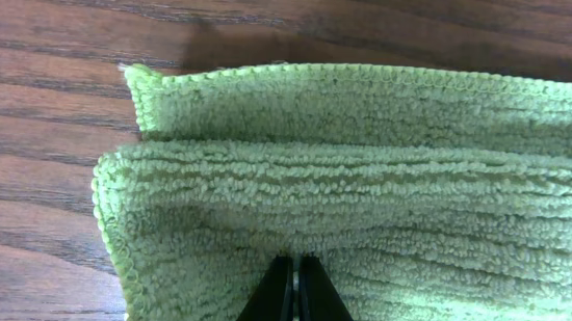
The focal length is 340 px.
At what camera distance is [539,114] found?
8.7 cm

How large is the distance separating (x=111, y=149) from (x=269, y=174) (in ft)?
0.151

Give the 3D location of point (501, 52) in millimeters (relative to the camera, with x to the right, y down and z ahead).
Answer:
(59, -29, 89)

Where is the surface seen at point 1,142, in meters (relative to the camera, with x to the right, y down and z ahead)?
(-0.078, -0.005, 0.094)

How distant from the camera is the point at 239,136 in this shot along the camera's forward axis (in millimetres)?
88

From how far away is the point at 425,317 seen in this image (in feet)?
0.316

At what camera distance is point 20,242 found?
0.325 ft

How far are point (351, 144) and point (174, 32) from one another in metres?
0.055

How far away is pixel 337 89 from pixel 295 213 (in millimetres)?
33

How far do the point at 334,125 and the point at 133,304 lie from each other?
0.070m

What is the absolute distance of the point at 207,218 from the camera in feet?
0.288

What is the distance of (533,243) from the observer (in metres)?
0.090

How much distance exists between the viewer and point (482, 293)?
0.093 meters

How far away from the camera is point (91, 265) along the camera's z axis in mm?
100

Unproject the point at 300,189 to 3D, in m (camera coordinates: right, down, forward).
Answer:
(0.003, 0.007, 0.084)

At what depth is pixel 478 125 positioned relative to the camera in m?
0.088

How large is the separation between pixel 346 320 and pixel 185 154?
5.2 centimetres

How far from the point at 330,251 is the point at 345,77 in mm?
47
